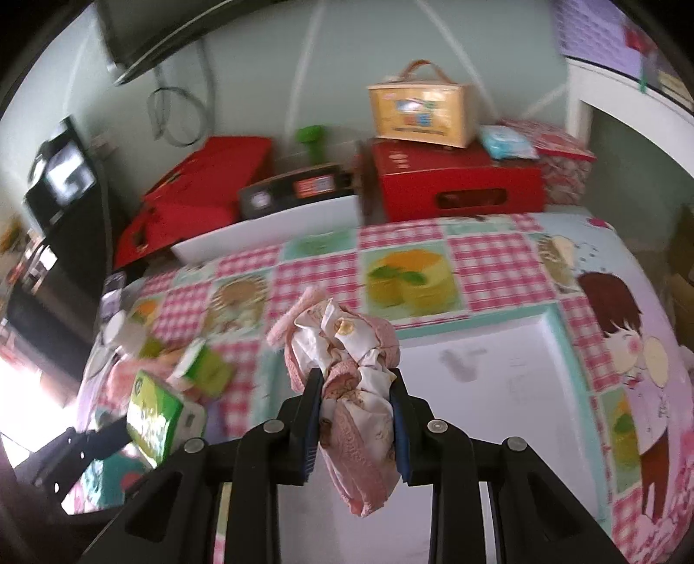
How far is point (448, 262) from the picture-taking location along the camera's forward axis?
0.312 meters

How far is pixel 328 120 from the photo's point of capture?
1.743ft

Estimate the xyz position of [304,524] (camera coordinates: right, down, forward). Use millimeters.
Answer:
(-41, 190, 171)

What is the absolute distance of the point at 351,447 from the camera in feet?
0.261

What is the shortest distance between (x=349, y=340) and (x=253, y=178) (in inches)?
18.95

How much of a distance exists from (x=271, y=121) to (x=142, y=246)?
1.470 feet

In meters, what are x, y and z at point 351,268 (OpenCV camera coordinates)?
(0.000, -0.048, 0.340)

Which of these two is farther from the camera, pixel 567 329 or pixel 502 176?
pixel 502 176

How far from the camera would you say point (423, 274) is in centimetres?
30.9

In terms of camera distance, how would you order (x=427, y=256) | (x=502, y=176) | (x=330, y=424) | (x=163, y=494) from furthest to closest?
(x=502, y=176) > (x=427, y=256) > (x=330, y=424) > (x=163, y=494)

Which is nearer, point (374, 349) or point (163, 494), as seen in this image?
point (163, 494)

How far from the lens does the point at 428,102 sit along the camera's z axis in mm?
370

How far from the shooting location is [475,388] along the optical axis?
0.216 m

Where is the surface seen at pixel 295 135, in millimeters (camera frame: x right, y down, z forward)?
(-142, -427, 560)

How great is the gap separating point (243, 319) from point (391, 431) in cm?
29.3

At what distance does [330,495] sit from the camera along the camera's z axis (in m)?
0.186

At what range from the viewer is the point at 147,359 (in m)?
0.281

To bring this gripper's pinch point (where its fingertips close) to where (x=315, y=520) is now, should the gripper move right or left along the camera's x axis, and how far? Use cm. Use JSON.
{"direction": "left", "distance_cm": 3.2}

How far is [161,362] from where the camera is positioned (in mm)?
278

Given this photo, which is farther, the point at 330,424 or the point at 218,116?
the point at 218,116

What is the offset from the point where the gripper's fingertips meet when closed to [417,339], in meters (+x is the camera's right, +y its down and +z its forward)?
(0.062, -0.005, 0.119)

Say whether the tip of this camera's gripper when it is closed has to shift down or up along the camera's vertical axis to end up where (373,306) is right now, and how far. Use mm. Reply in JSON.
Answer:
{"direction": "up", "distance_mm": 36}

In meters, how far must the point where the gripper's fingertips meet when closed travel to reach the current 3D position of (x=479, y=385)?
0.149

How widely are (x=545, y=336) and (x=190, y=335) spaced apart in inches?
17.90

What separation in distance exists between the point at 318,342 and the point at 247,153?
0.559 meters

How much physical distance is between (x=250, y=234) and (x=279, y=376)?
11.17 inches

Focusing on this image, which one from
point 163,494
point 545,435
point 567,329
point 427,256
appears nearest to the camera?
point 163,494
